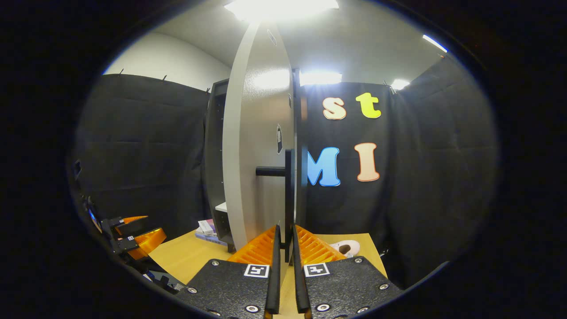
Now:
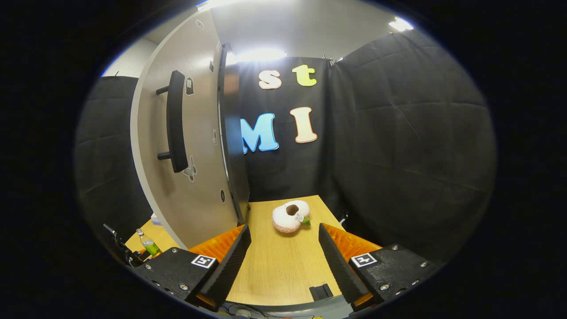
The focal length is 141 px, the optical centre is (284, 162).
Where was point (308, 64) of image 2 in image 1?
[371, 92]
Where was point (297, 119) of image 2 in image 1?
[361, 155]
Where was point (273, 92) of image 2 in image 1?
[338, 124]
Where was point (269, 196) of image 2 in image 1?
[321, 229]
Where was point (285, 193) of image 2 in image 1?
[336, 228]
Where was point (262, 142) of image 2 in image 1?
[323, 177]
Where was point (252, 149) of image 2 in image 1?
[313, 183]
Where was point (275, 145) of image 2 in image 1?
[337, 182]
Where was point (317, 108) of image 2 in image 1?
[381, 145]
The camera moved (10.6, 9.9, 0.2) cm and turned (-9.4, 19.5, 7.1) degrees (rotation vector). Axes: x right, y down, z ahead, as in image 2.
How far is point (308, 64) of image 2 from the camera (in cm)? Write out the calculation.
In image 1: (371, 92)
Lens distortion: too large to triangulate
Estimated depth ≈ 97.2 cm
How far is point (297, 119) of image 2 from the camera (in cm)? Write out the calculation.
In image 1: (361, 155)
Lens distortion: too large to triangulate
Estimated depth ≈ 99.0 cm
